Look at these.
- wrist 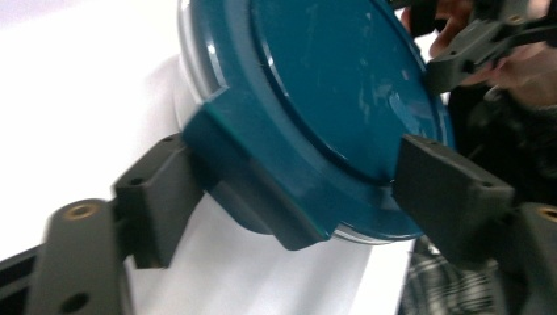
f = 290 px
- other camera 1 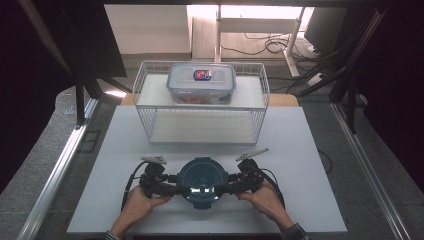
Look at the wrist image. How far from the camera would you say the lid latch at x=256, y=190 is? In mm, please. Approximately 83 millimeters.
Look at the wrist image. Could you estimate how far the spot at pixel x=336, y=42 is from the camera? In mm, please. Approximately 116 millimeters.
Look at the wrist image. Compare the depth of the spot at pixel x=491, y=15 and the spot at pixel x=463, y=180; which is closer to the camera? The spot at pixel x=463, y=180.
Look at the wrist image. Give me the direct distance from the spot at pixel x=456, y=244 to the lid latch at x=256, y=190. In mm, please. Approximately 57 millimeters.
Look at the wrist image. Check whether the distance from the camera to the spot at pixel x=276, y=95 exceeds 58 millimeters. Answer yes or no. Yes.
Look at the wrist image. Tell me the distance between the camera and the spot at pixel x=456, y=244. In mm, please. Approximately 77 millimeters.
